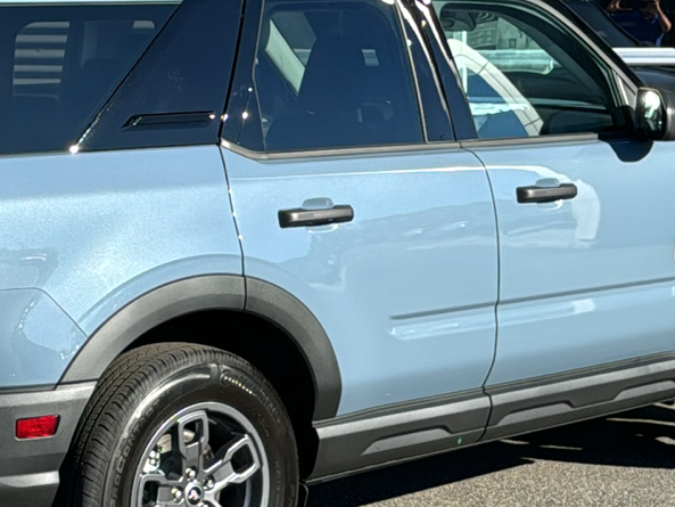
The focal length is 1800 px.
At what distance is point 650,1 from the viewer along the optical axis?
30.6 feet

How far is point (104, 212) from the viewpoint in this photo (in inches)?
176

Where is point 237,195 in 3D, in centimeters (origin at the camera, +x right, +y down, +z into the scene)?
(-27, -15, 478)

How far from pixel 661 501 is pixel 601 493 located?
0.21 metres

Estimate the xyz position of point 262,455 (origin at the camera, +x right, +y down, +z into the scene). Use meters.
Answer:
(-0.21, 0.55, 4.90)

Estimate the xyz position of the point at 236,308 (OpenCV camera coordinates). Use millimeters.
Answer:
(-269, 145, 4755)

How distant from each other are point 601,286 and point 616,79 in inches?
27.4

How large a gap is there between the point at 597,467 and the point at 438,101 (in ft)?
5.96

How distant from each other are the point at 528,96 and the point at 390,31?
62cm

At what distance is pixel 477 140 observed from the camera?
18.0 feet

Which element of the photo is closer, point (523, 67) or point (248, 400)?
point (248, 400)

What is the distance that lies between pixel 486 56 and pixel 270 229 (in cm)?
116

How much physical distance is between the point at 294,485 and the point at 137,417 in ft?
2.06

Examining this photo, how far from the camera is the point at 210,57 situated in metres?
4.89

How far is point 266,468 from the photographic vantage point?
16.1 ft

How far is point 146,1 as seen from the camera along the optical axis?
4.82 m

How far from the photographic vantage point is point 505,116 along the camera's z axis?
5.63 meters

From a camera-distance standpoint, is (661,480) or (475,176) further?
(661,480)

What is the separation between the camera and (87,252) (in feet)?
14.5

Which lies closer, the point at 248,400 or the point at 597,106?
the point at 248,400

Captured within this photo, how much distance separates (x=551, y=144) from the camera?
5.68 meters
